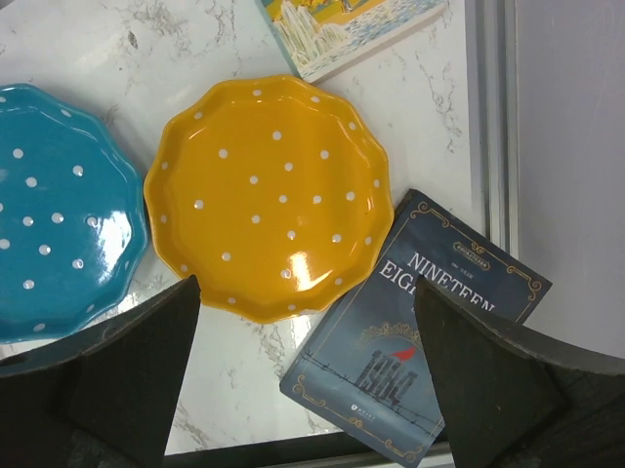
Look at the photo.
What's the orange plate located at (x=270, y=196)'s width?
The orange plate located at (x=270, y=196) is approximately 19.1 cm in width.

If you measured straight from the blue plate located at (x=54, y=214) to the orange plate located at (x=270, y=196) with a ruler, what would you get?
The distance of the blue plate located at (x=54, y=214) from the orange plate located at (x=270, y=196) is about 17.1 cm.

